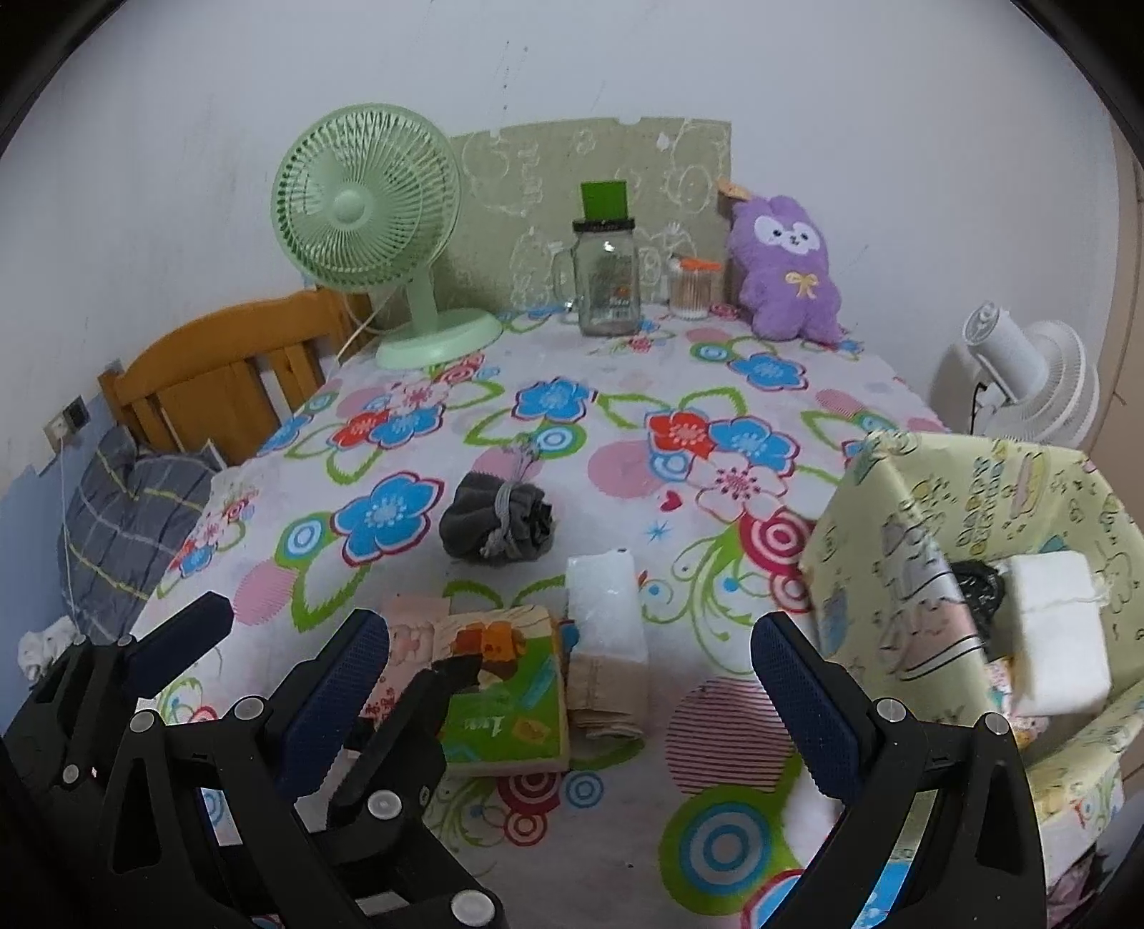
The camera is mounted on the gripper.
The purple plush appears at a camera distance of 43 centimeters.
Between the pale yellow patterned box and the green soft book, the one that lies farther from the camera is the green soft book.
The width of the white pack is 3 centimeters.
From the camera's viewpoint, the closer of the folded beige cloth and the grey drawstring pouch is the folded beige cloth.
